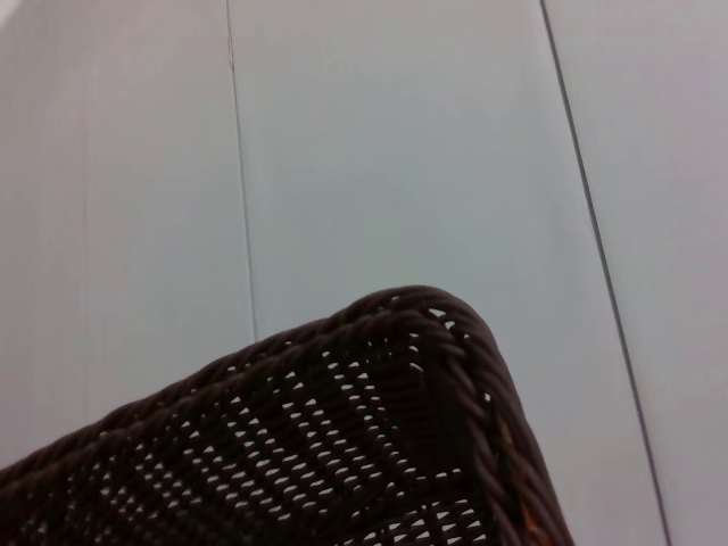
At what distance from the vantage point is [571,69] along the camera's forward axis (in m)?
0.59

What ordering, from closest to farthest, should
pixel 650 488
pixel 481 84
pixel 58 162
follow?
pixel 650 488 < pixel 481 84 < pixel 58 162

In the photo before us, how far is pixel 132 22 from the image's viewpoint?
1.07m

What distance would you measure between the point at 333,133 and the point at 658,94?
0.34 meters

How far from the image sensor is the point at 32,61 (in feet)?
4.18

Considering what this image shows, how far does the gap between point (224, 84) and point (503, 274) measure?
49.1 cm

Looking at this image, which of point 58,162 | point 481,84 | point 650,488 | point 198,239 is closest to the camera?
point 650,488

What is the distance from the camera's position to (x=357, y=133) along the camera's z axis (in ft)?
2.40

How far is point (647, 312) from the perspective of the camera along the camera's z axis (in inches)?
20.30

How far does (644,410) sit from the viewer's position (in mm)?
505

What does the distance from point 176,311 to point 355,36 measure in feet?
1.29

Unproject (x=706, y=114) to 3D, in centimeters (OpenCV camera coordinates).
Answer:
(24.8, -11.9, 51.5)

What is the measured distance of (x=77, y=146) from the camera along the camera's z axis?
1104 millimetres

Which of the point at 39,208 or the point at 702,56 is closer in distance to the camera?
the point at 702,56

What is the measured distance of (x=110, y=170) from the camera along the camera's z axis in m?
1.03

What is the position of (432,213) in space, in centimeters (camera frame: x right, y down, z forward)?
(5.8, -5.8, 65.0)

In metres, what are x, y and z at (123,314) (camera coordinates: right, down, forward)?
(-0.335, 0.054, 0.935)

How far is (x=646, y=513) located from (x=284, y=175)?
1.652ft

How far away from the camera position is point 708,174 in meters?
0.51

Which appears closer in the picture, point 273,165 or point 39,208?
point 273,165

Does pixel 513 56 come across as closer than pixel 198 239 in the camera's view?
Yes

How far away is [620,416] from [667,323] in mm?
76

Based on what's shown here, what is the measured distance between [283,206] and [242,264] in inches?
3.39
